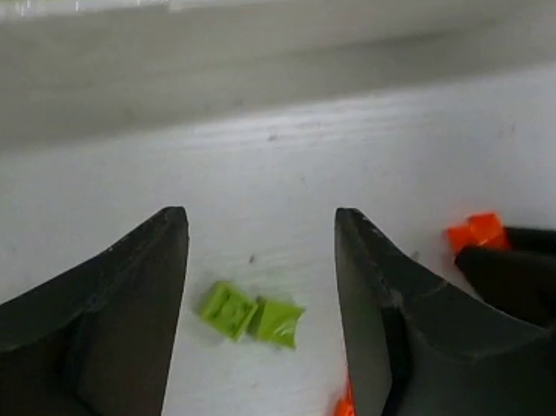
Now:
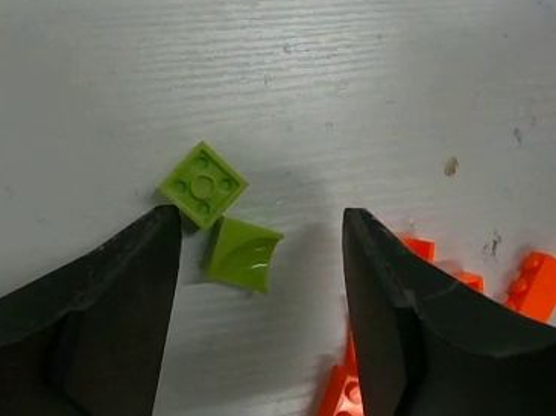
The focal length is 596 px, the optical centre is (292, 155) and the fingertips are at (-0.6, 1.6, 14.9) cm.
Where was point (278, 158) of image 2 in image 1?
[301, 254]
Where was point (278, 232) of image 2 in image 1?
[302, 306]
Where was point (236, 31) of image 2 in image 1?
[269, 169]
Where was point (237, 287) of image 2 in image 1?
[273, 345]
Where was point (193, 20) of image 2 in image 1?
[240, 162]
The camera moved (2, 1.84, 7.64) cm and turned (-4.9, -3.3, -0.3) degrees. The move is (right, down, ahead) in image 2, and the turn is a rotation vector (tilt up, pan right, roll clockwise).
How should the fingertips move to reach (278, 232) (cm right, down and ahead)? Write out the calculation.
In image 1: (302, 306)
Lens distortion: small
Corrected for the turn = (302, 306) rotated by (4.9, 3.3, 0.3) degrees = (335, 253)
Shift in x = 335 - 278 = 57 px
Pixels from centre = 335 - 292 = 43 px
Depth = (focal length * move right - pixels from centre * move ahead) / shift = (596 * 2 - 43 * 7.64) / 57 = (1192 - 328.52) / 57 = 863.48 / 57 = 15.1 cm
Right of the camera = (x - centre x) * depth / focal length = (278 - 292) * 15.1 / 596 = -0.4 cm
Down from the camera = (y - centre y) * depth / focal length = (232 - 155) * 15.1 / 596 = 2.0 cm
From the fingertips = (right, down, depth) - fingertips = (-0.4, 2.0, 15.1) - (-0.6, 1.6, 14.9) = (0.2, 0.4, 0.2) cm
Would closing now pinch that exact spot? yes
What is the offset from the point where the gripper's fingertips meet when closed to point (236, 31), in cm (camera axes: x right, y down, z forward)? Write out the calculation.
In image 1: (269, 169)
Lens distortion: small
Corrected for the turn = (269, 169) rotated by (4.9, 3.3, 0.3) degrees = (303, 118)
Shift in y = 118 - 31 = 87 px
Pixels from centre = 118 - 155 = -37 px
Depth = (focal length * move down - pixels from centre * move ahead) / shift = (596 * 1.84 - (-37) * 7.64) / 87 = (1096.64 - (-282.68)) / 87 = 1379.32 / 87 = 15.9 cm
Right of the camera = (x - centre x) * depth / focal length = (236 - 292) * 15.9 / 596 = -1.5 cm
Down from the camera = (y - centre y) * depth / focal length = (31 - 155) * 15.9 / 596 = -3.3 cm
From the fingertips = (right, down, depth) - fingertips = (-1.5, -3.3, 15.9) - (-0.6, 1.6, 14.9) = (-0.9, -4.9, 1.0) cm
Would closing now pinch that exact spot? no
